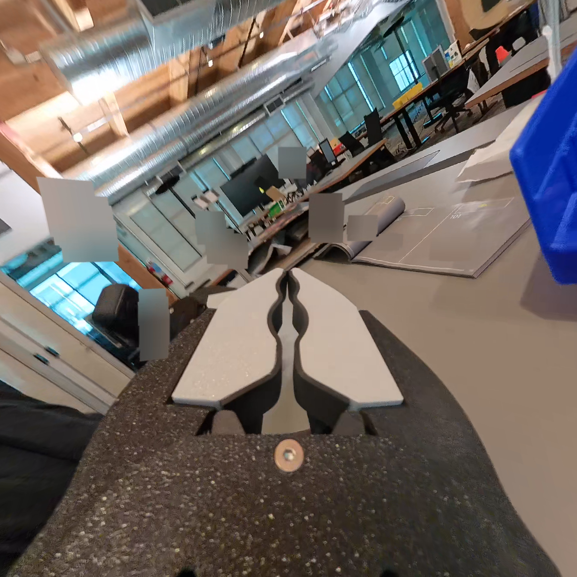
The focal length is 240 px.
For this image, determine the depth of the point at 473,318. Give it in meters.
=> The point at 473,318 sits about 0.181 m away.
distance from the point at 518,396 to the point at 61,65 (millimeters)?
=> I get 3153 mm.
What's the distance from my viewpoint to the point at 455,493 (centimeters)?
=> Somewhere near 4.5 cm.
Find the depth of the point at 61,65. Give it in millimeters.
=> Somewhere near 1892 mm.
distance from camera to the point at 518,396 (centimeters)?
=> Maybe 13.0 cm.
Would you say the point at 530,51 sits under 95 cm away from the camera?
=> no
